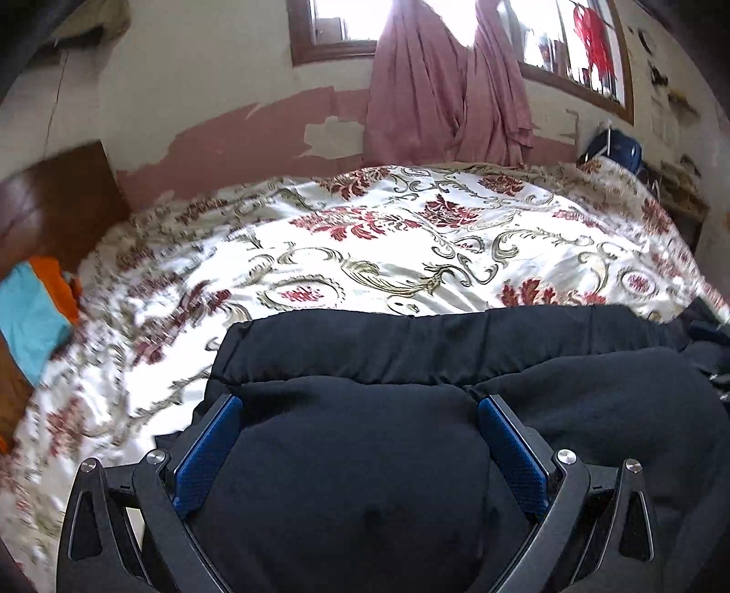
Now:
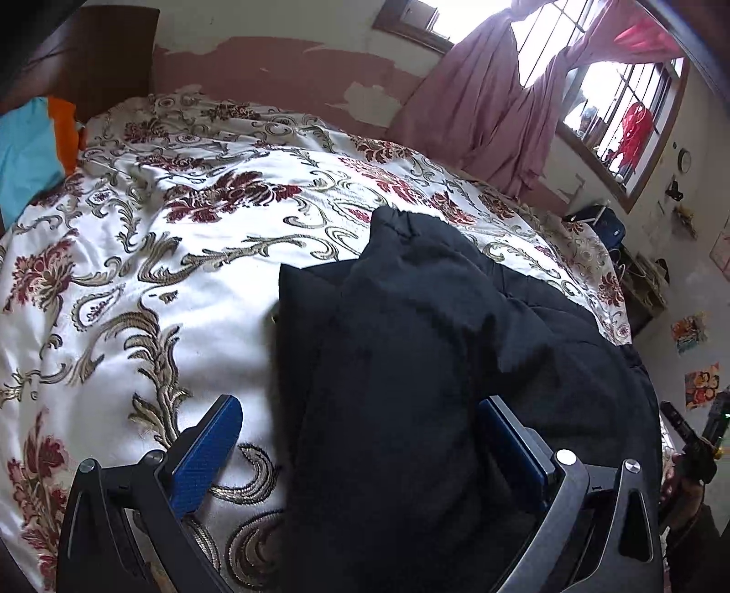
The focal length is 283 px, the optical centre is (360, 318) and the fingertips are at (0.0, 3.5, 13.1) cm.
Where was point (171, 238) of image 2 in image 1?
[127, 392]
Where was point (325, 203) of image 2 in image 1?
[253, 299]
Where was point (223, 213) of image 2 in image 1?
[167, 347]
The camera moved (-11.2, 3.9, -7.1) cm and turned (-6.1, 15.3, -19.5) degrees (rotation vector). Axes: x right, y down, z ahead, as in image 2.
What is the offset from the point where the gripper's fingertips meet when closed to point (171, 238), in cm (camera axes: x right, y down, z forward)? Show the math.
Same point in image 1: (127, 392)
Lens distortion: too large to triangulate
Depth by eye ~ 20.2 cm
Right of the camera ~ -16.7 cm
Down from the camera ~ -7.1 cm
From the fingertips = (right, down, depth) - fingertips = (-16.7, -7.1, 20.2) - (0.0, 3.5, 13.1) = (-16.7, -10.6, 7.1) cm
Would the fingertips close on that exact spot? no
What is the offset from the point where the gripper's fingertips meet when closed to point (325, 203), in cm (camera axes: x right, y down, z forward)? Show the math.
Same point in image 1: (253, 299)
Lens distortion: small
With the camera's turn undone = (253, 299) rotated by (6.1, -15.3, 19.5) degrees = (174, 208)
Disparity in x = 174 - 325 = -151 px
Pixels from centre = 174 - 360 = -186 px
Depth = (focal length * move right - pixels from centre * move ahead) / disparity = (283 * (-11.2) - (-186) * (-7.1)) / (-151) = (-3169.6 - 1320.6) / (-151) = -4490.2 / (-151) = 29.7 cm
Right of the camera ~ -3.9 cm
Down from the camera ~ -12.8 cm
From the fingertips = (right, down, depth) - fingertips = (-3.9, -12.8, 29.7) - (0.0, 3.5, 13.1) = (-3.9, -16.3, 16.6) cm
Would the fingertips close on that exact spot? no
